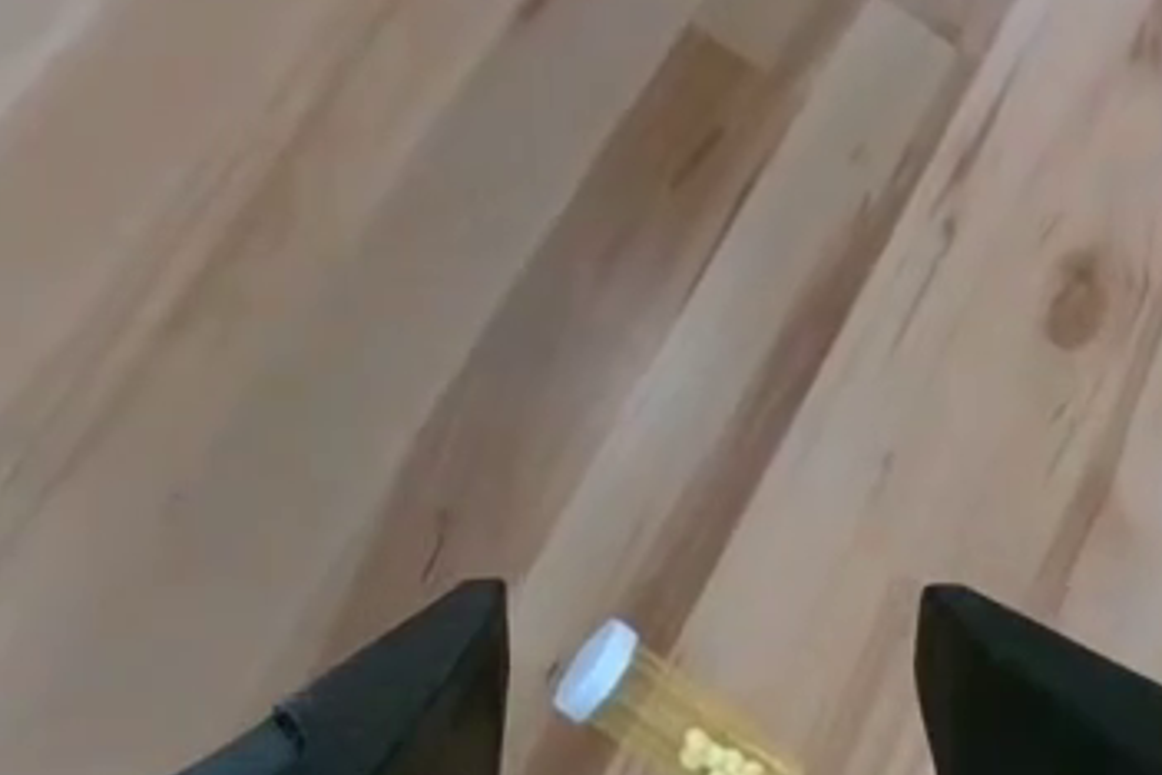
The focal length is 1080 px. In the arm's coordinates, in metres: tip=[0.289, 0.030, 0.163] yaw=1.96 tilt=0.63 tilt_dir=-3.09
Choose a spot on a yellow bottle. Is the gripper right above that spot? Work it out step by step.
Yellow bottle: at (624, 690)
Where the gripper would land: (518, 682)
Offset right in the image ≈ 0.028 m
Offset up in the image ≈ -0.002 m
Image right, in the arm's axes = (cos(yaw), sin(yaw)) = (cos(1.96), sin(1.96)) = (-0.379, 0.925)
Image up, in the arm's axes = (-sin(yaw), cos(yaw)) = (-0.925, -0.379)
Move = offset right × image right + offset up × image up = 0.028 × (-0.379, 0.925) + (-0.002) × (-0.925, -0.379) = (-0.009, 0.027) m
Target = tip + move = (0.289, 0.030) + (-0.009, 0.027) = (0.280, 0.057) m
Length of the move = √((-0.009)² + 0.027²) = 0.028 m
Lined up (within 0.02 m)? 0.028 ≥ 0.02, so no
